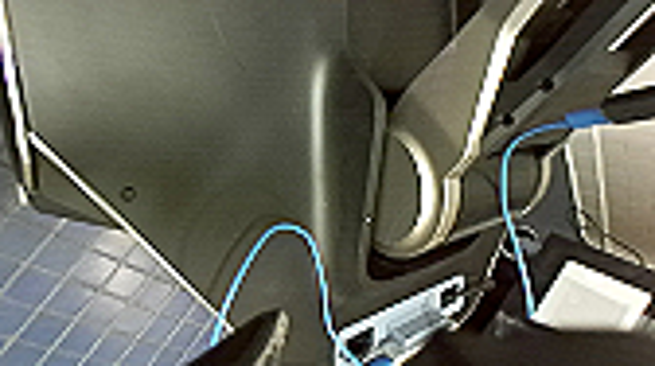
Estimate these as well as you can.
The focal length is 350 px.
Let me know the depth of the spot at pixel (25, 79).
A: 300 mm
B: 184 mm
B: 184 mm
Where along the depth axis is the spot at pixel (633, 239), counting from the camera?
A: 544 mm
B: 941 mm
C: 1627 mm
D: 315 mm
C: 1627 mm
Depth of the spot at pixel (224, 130) from the viewer?
A: 251 mm
B: 124 mm
C: 61 mm
A: 251 mm
Taking 180 mm as the threshold, is the spot at pixel (220, 192) beyond it from the camera?
A: Yes
B: No
A: Yes
How much is the distance from the spot at pixel (220, 192) to the spot at pixel (645, 309)?
A: 564 mm
B: 2612 mm
C: 5620 mm
D: 1214 mm
D: 1214 mm
how far apart the spot at pixel (224, 130) and the spot at pixel (633, 239)
A: 2072 mm
B: 1069 mm
A: 2072 mm
The spot at pixel (610, 146) — depth?
A: 752 mm
B: 1247 mm
B: 1247 mm
I'd like the distance from the camera to the spot at pixel (551, 235).
A: 1643 mm
B: 1138 mm
C: 2374 mm
B: 1138 mm
